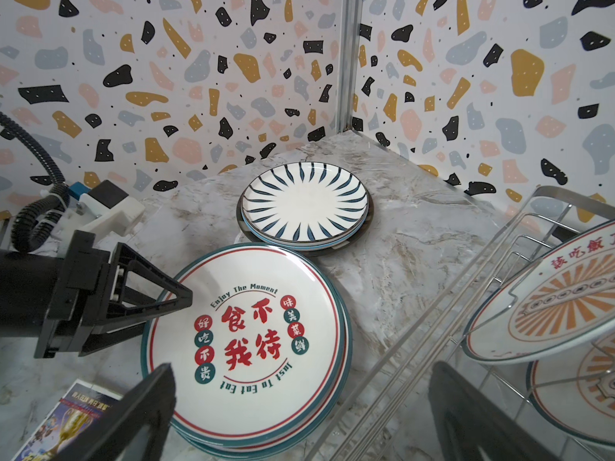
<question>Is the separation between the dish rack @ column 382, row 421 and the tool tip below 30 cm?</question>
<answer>Yep</answer>
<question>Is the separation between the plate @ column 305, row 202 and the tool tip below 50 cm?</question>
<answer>Yep</answer>
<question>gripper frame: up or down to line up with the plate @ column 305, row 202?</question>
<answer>Down</answer>
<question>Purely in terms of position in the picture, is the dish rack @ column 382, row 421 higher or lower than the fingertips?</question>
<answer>Lower</answer>
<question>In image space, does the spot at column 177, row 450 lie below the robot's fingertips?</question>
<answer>Yep</answer>
